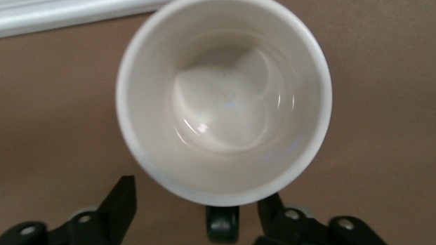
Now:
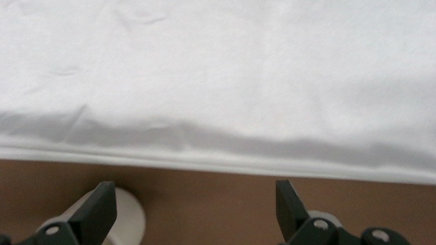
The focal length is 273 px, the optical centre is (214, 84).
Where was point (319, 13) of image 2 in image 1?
out of view
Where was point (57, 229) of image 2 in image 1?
on the gripper
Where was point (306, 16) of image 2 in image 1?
out of view
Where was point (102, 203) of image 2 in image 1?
on the gripper
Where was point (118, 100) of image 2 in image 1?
out of view
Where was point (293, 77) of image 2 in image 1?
out of view
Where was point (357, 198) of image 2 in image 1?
out of view
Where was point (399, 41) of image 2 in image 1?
out of view
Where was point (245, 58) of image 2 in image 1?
out of view
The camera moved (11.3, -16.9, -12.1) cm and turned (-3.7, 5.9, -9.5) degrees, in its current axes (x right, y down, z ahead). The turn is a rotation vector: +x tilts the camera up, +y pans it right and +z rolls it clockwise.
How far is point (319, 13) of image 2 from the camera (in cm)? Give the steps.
In image 1: out of view, so can't triangulate
Depth by eye ≈ 31.9 cm
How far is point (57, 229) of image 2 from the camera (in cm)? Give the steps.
In image 1: it moves with the camera, so can't triangulate
Depth by eye ≈ 10.3 cm
